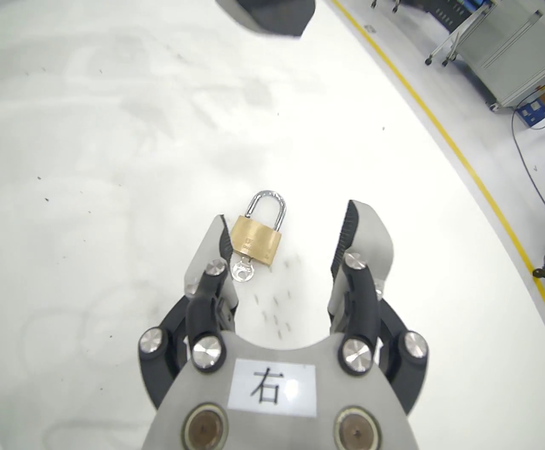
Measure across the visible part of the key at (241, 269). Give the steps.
Physical span ≈ 1.9 cm
Endpoints: (238, 262), (247, 281)
Span in the image = sqrt((247 - 238)^2 + (281 - 262)^2) = 21 px
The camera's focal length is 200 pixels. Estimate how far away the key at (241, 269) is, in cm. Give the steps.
Distance = focal length * physical span / span in the image = 200 * 1.9 / 21 = 18.1 cm
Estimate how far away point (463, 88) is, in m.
2.106
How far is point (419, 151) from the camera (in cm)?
30.8
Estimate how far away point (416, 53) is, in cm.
211.7
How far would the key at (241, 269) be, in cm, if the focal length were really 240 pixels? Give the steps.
Distance = focal length * physical span / span in the image = 240 * 1.9 / 21 = 21.7 cm
